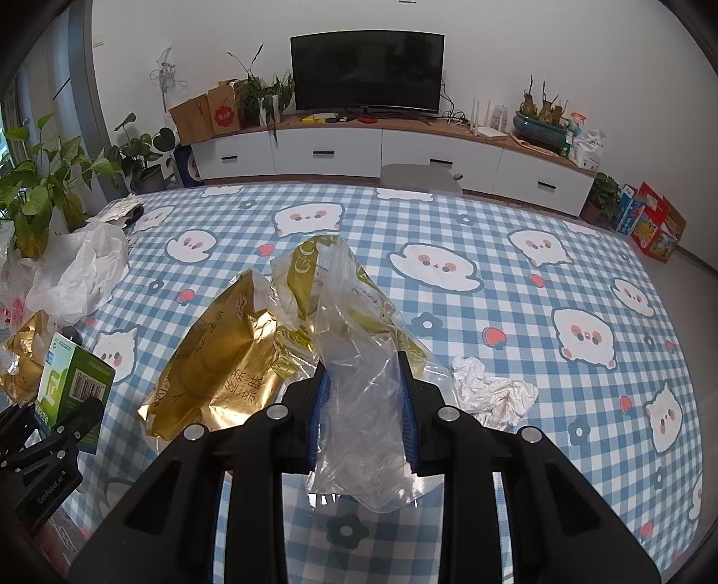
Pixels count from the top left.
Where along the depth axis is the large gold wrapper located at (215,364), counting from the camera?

Roughly 19.0 cm from the viewpoint.

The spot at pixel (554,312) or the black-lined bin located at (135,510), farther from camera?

I can't tell, because I don't see any black-lined bin.

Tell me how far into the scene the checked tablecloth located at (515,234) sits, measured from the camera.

I'd estimate 36.3 cm.

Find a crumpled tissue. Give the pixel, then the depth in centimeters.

(493,391), 18.5 cm

